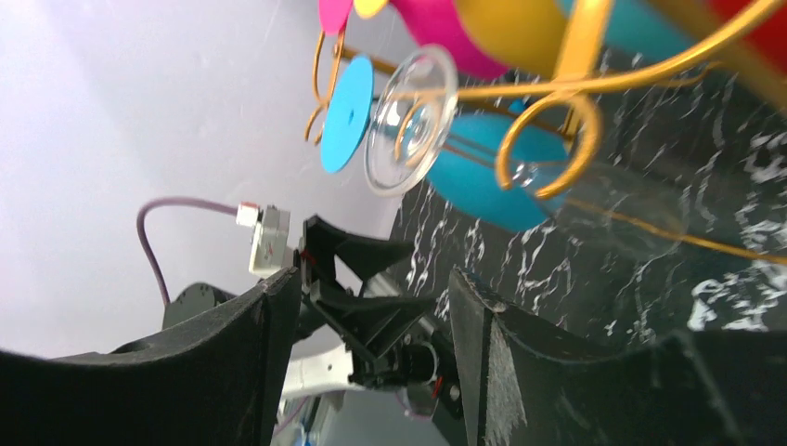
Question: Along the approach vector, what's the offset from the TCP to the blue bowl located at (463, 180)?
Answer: About 12.1 cm, forward only.

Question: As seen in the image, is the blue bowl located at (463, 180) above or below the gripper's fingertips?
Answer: The blue bowl located at (463, 180) appears above the gripper's fingertips in the image.

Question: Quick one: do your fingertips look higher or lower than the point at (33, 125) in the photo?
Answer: In the photo, the fingertips appear lower than the point at (33, 125).

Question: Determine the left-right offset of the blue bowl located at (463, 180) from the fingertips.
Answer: Around 5.8 cm to the right.

